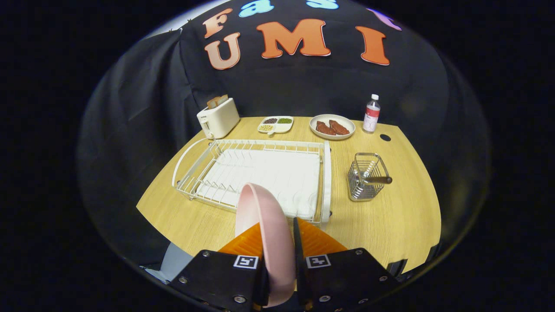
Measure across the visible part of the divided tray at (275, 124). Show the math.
Real size: about 15.8 cm
Edges: (258, 125), (292, 125)
Apparent size = 292 - 258 = 34 px
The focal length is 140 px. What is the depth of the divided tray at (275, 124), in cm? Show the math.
Distance from the camera = focal length * real size / apparent size = 140 * 15.8 / 34 = 65.1 cm
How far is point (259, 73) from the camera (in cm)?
61.3
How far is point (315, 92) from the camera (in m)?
0.62
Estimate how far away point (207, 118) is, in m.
0.52
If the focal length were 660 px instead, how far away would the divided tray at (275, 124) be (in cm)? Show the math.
Distance from the camera = focal length * real size / apparent size = 660 * 15.8 / 34 = 306.7 cm
